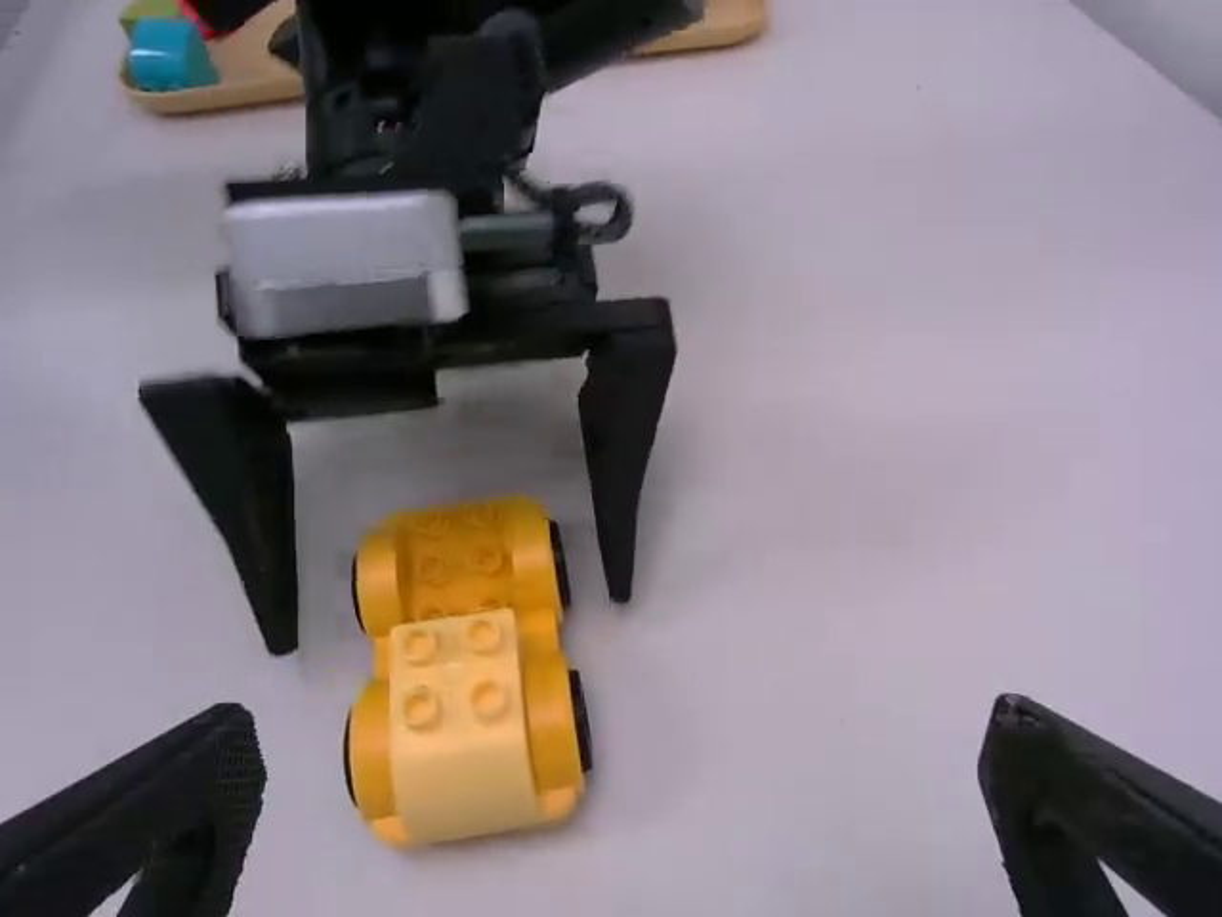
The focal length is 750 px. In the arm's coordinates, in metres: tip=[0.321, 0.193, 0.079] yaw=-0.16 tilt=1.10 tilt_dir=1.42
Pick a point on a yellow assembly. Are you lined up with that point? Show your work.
Yellow assembly: at (468, 734)
Going straight down, the gripper lands at: (623, 886)
Error right in the image ~ -0.036 m
Error up in the image ~ 0.026 m
Image right, in the arm's axes = (cos(yaw), sin(yaw)) = (cos(-0.16), sin(-0.16)) = (0.987, -0.159)
Image up, in the arm's axes = (-sin(yaw), cos(yaw)) = (0.159, 0.987)
Move = error right * image right + error up * image up = -0.036 * (0.987, -0.159) + 0.026 * (0.159, 0.987) = (-0.031, 0.031) m
Goal = tip + move = (0.321, 0.193) + (-0.031, 0.031) = (0.290, 0.224) m
Length of the move = sqrt((-0.031)**2 + 0.031**2) = 0.044 m
Lined up (within 0.02 m)? 0.044 >= 0.02, so no
